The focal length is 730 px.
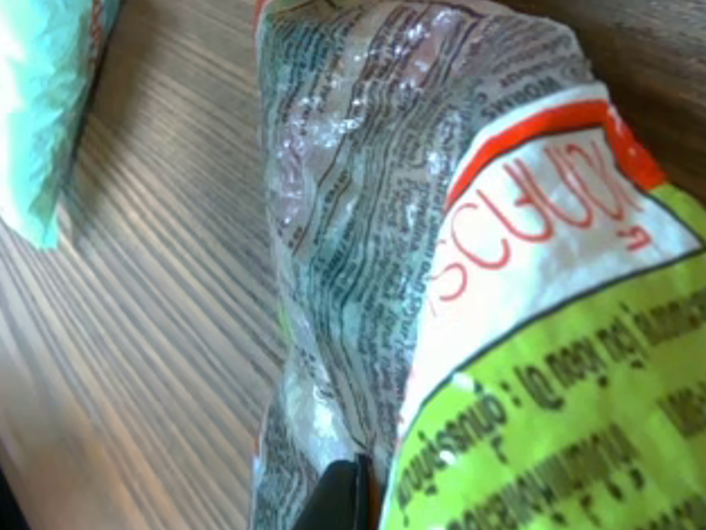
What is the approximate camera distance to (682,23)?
91mm

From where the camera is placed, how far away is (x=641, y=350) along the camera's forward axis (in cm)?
6.3

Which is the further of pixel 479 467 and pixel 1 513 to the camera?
pixel 1 513

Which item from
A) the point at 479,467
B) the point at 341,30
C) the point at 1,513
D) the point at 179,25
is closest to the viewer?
the point at 479,467

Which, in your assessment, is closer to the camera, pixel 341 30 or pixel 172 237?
pixel 341 30

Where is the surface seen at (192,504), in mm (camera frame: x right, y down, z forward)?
(-47, 71, 223)

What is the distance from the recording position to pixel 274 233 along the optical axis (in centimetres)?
11.1

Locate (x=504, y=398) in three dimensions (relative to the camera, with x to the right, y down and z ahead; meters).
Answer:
(0.013, 0.011, 0.062)

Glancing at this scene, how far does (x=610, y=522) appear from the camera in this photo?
56mm

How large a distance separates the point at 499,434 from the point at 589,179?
0.088 feet

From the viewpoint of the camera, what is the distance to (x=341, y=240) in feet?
0.329

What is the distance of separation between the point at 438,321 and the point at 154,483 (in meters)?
0.200

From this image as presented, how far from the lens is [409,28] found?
0.093 meters

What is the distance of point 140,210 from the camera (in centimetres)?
22.2

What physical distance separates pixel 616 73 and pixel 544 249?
0.148ft

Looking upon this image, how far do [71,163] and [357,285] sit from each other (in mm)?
193

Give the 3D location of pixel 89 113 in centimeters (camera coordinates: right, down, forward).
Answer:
(-8.6, -5.0, 24.2)

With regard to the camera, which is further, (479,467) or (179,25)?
(179,25)

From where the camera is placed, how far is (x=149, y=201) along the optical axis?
0.217 m

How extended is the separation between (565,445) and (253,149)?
0.414ft

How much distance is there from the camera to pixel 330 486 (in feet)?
0.277

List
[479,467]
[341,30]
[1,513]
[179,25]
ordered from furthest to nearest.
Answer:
1. [1,513]
2. [179,25]
3. [341,30]
4. [479,467]

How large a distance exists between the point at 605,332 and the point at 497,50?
0.038 meters
